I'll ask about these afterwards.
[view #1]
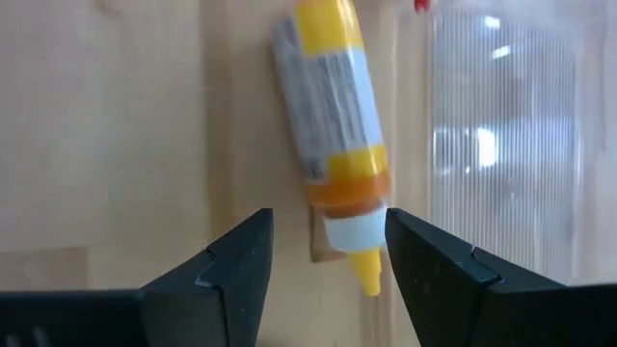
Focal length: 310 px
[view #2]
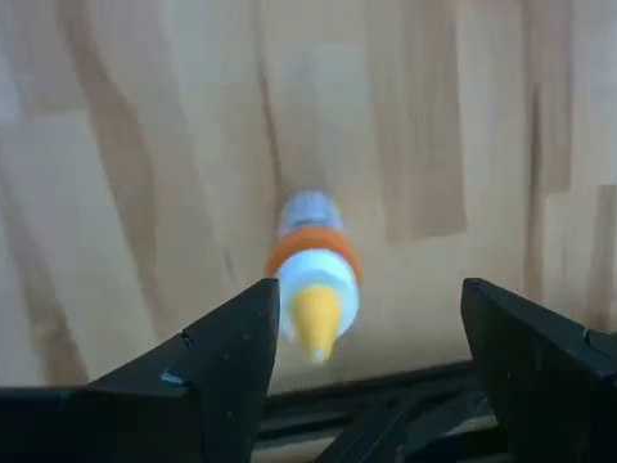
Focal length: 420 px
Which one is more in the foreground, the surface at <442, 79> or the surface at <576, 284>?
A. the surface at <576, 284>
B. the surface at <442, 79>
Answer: B.
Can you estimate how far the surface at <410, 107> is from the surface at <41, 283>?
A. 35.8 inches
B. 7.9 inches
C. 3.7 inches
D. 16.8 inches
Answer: B.
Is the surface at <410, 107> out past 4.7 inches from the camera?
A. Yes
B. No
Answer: A.
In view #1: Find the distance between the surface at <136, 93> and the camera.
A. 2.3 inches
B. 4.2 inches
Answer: B.
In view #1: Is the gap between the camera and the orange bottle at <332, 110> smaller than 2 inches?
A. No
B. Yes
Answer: A.
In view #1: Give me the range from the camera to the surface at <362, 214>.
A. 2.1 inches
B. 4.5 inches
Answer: B.
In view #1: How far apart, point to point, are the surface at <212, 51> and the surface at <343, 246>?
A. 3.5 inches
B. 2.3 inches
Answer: A.
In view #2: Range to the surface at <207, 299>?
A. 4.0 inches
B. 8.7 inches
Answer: B.
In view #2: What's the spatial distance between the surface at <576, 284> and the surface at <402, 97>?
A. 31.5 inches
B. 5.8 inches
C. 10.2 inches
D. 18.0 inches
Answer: B.
